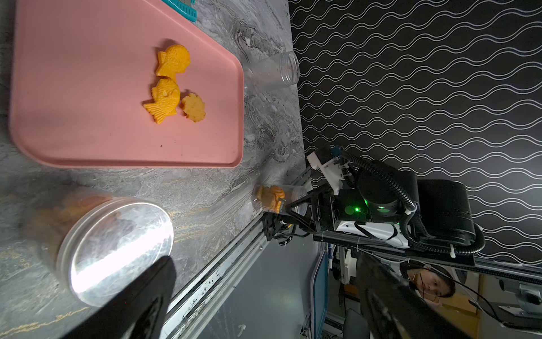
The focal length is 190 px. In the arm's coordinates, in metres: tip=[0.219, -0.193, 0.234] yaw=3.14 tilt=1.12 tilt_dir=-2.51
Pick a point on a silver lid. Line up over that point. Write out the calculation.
Silver lid: pixel (117, 249)
Spot straight below the gripper: (267, 267)
Offset right in the image ≈ -0.025 m
Offset up in the image ≈ -0.001 m
Image right, in the arm's axes = (cos(yaw), sin(yaw)) = (cos(3.14), sin(3.14)) = (-1.000, 0.002)
Image up, in the arm's axes = (-sin(yaw), cos(yaw)) = (-0.002, -1.000)
Move = offset right * image right + offset up * image up = -0.025 * (-1.000, 0.002) + (-0.001) * (-0.002, -1.000) = (0.025, 0.001) m
Goal = tip + move = (0.219, -0.193) + (0.025, 0.001) = (0.244, -0.192) m
Length of the move = sqrt(0.025^2 + 0.001^2) = 0.025 m
Lined up already (within 0.02 m)? 0.025 >= 0.02, so no
